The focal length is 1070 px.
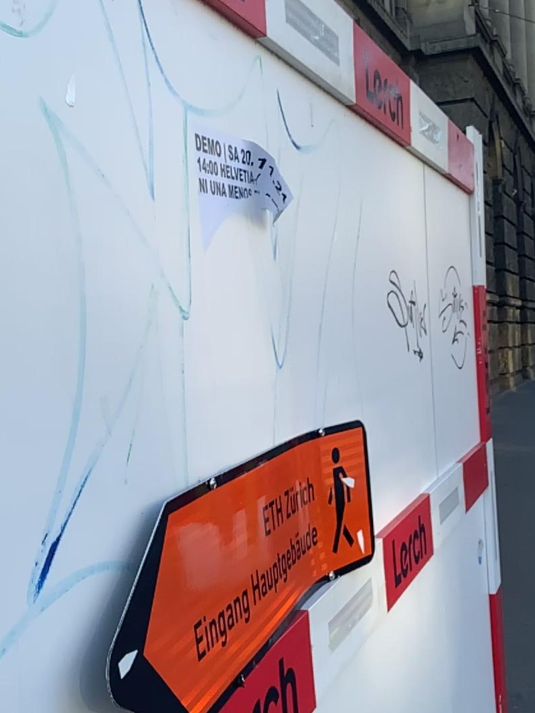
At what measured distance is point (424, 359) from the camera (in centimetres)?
255

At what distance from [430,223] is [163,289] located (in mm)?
1573

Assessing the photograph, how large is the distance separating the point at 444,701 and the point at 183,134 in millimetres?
1775

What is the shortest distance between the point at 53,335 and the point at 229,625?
47cm

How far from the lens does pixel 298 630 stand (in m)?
1.51

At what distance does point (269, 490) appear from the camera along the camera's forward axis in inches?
56.5

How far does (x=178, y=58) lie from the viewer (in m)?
1.25

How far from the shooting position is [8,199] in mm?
892

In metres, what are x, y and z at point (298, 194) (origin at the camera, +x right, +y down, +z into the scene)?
(0.05, -0.25, 1.65)

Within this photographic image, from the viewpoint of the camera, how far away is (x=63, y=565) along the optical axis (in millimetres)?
938

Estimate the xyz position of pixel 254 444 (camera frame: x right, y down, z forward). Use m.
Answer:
(-0.02, 0.12, 1.44)

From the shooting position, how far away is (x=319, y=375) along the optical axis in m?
1.72

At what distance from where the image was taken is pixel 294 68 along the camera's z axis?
1664mm

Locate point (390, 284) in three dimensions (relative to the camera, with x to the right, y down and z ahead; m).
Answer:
(0.25, -0.15, 2.20)

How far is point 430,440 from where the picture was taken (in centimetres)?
256
